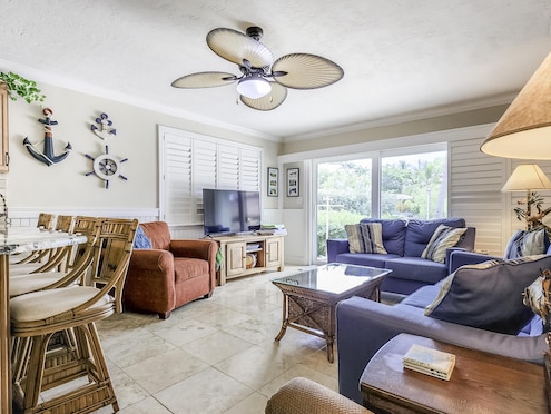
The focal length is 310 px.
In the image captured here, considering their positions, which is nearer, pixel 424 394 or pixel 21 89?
pixel 424 394

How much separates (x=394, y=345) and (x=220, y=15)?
2.38m

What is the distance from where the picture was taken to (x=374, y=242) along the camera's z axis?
4149 millimetres

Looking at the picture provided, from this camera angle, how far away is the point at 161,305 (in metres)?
2.88

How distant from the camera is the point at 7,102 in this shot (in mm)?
2929

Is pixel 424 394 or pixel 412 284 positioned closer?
pixel 424 394

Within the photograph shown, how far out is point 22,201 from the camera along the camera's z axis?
122 inches

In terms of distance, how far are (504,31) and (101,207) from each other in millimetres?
4230

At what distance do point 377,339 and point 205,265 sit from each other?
8.32ft

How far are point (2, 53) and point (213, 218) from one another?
2739mm

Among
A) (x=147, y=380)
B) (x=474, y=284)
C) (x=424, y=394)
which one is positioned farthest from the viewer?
(x=147, y=380)

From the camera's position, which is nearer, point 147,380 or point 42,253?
point 147,380

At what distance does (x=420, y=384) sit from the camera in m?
0.81

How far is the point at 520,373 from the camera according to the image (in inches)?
34.5

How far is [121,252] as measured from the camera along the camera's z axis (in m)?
1.60

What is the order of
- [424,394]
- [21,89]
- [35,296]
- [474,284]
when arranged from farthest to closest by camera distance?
[21,89] → [35,296] → [474,284] → [424,394]

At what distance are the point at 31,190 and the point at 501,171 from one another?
211 inches

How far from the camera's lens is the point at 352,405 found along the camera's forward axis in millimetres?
664

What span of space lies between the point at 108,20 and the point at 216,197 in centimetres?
256

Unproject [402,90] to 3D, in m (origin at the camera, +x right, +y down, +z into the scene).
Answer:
(1.49, -1.35, 3.82)

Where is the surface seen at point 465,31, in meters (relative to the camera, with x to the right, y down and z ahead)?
(1.49, -1.36, 2.59)

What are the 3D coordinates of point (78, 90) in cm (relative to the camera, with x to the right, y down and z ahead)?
(-218, -126, 353)

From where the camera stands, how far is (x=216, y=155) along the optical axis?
16.3 feet
